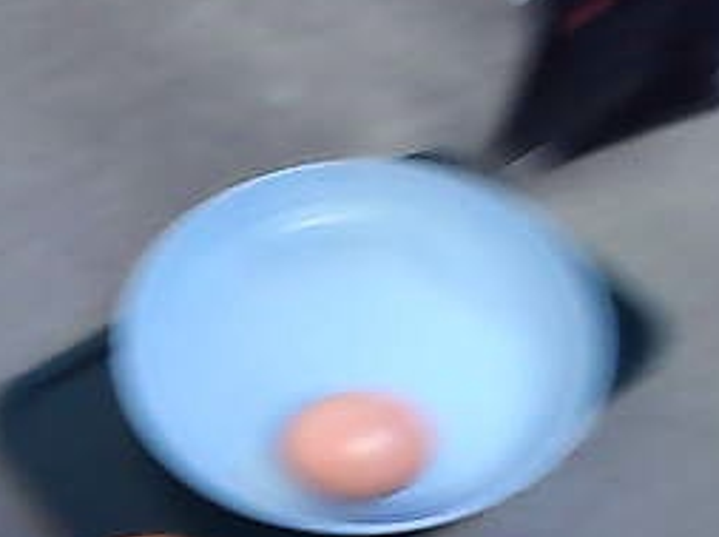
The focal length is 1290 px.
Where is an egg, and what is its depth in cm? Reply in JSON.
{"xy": [353, 447], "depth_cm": 52.5}
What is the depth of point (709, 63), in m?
0.493
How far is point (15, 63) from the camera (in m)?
0.725
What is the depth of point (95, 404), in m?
0.573
